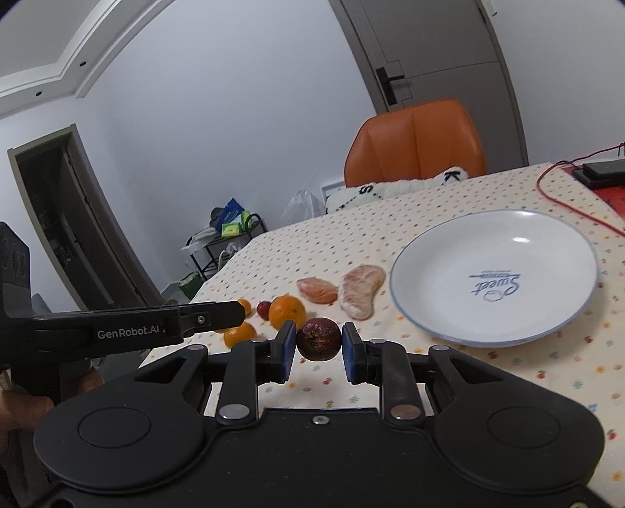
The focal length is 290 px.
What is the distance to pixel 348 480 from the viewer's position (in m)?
0.038

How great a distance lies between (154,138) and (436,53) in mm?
2120

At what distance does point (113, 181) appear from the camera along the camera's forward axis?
2.224 meters

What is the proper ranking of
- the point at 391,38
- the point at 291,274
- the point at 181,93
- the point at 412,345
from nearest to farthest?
the point at 412,345 → the point at 291,274 → the point at 391,38 → the point at 181,93

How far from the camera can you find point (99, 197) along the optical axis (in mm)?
2090

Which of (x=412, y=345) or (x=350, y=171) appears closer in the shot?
(x=412, y=345)

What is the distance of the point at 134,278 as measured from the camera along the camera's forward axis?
249.2 cm

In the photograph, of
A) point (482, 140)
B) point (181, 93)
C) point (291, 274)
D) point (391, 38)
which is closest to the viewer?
point (291, 274)

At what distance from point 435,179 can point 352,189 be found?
27.2cm

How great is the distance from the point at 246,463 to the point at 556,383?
21.5 centimetres

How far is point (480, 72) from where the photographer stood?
1.258 m

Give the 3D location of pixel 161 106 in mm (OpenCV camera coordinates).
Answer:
(-1221, -1167, 1773)

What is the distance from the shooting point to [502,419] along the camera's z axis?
47 mm

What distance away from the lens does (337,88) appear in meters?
1.535

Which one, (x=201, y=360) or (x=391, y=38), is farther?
(x=391, y=38)

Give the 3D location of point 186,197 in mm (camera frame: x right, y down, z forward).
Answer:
(-1090, -493, 2154)

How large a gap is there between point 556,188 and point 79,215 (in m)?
3.457

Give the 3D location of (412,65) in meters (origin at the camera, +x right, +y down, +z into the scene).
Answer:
(0.527, -1.109, 1.354)

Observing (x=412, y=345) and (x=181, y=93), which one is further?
(x=181, y=93)

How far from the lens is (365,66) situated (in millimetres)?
1421

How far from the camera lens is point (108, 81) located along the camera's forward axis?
1.693 meters

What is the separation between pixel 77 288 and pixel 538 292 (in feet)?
14.054

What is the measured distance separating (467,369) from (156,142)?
8.212 feet
